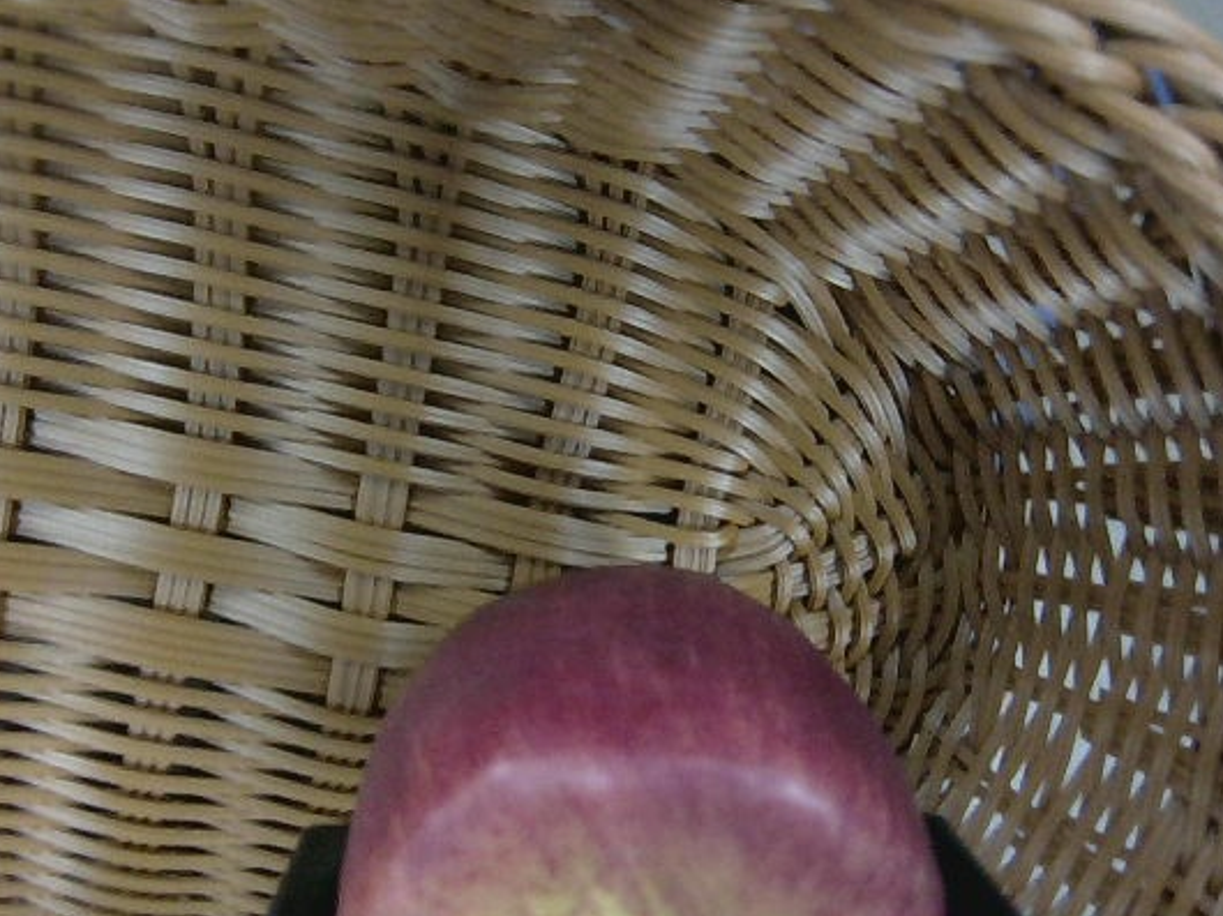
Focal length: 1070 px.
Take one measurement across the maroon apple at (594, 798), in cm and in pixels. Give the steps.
True span ≈ 6.5 cm
Endpoints: (361, 798), (912, 798)
Span in pixels = 912 − 361 = 551 px
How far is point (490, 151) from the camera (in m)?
0.184
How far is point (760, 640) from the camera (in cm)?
13.3
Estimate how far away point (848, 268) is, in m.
0.198
